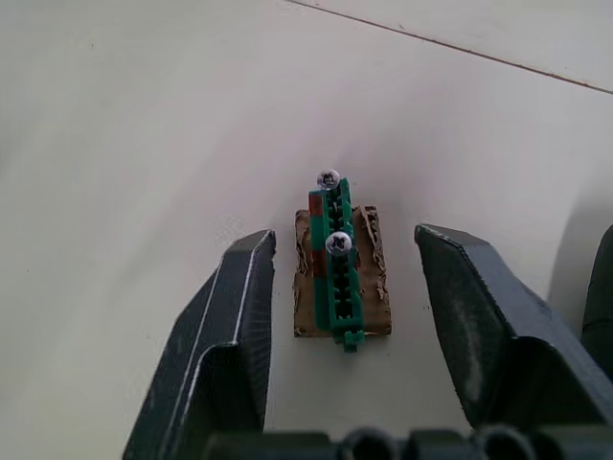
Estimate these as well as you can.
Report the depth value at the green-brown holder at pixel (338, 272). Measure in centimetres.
9.0 centimetres

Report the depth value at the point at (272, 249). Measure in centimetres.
10.5 centimetres

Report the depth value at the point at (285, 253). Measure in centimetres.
11.0 centimetres

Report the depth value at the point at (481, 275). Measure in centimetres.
6.7 centimetres

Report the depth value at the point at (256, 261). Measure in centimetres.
8.7 centimetres

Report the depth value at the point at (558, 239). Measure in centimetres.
10.1 centimetres

